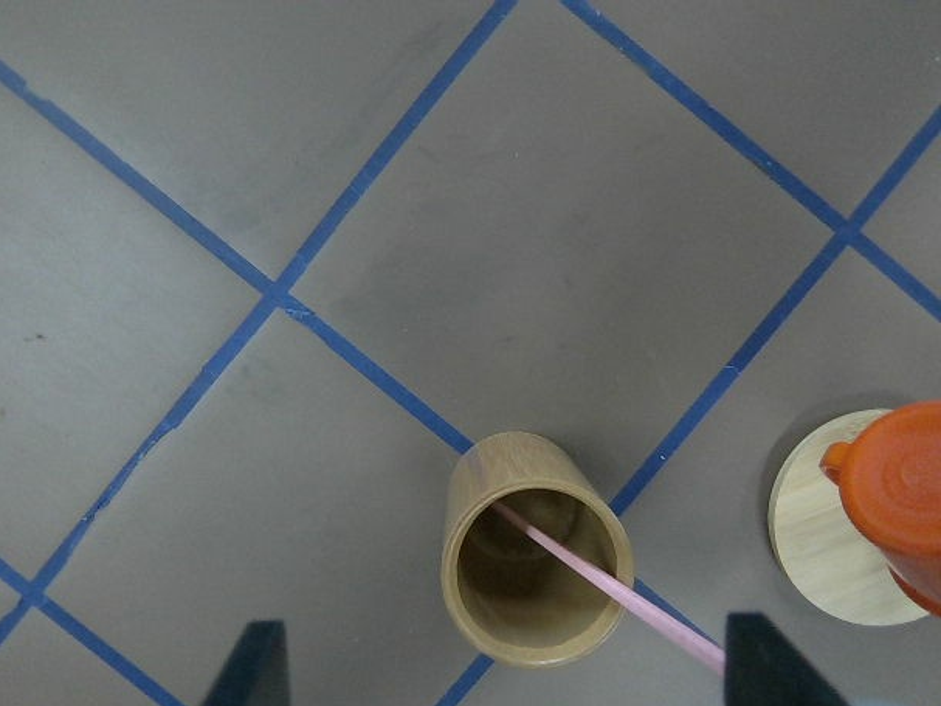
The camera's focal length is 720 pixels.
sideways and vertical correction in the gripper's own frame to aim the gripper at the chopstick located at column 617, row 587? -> Right 58 mm, then down 43 mm.
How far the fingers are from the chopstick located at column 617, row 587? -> Roughly 153 mm.
